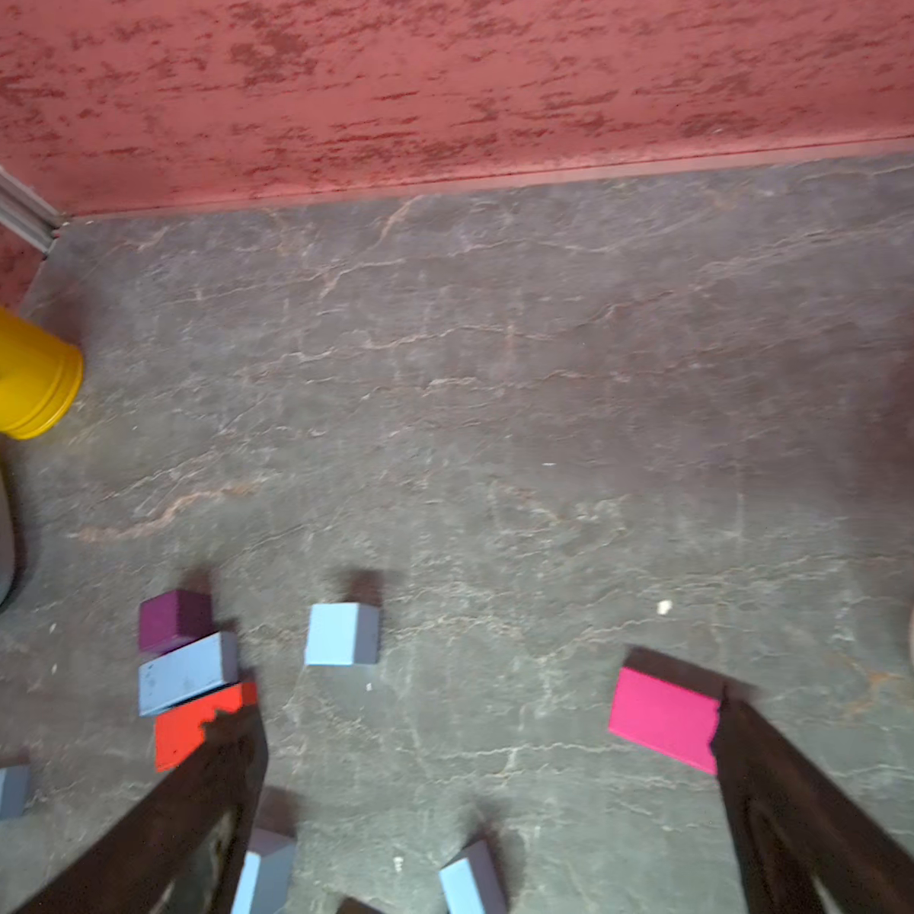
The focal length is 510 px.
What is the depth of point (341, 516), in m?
0.34
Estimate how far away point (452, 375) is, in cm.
35.6
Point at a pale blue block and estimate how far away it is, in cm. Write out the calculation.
Position in the image: (200, 668)
Edges: (140, 692), (236, 653)
Apparent size = sqrt((236 - 140)**2 + (692 - 653)**2) = 104 px
Real size ~ 6.5 cm
Depth = focal length * real size / apparent size = 510 * 6.5 / 104 = 31.9 cm
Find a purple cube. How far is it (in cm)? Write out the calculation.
Position in the image: (175, 617)
Edges: (162, 594), (183, 645)
Apparent size = sqrt((183 - 162)**2 + (645 - 594)**2) = 55 px
Real size ~ 3.3 cm
Depth = focal length * real size / apparent size = 510 * 3.3 / 55 = 30.6 cm
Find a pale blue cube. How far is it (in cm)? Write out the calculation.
Position in the image: (343, 639)
Edges: (308, 634), (378, 634)
Apparent size = 378 - 308 = 70 px
Real size ~ 3.9 cm
Depth = focal length * real size / apparent size = 510 * 3.9 / 70 = 28.4 cm
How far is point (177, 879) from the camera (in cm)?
7.2
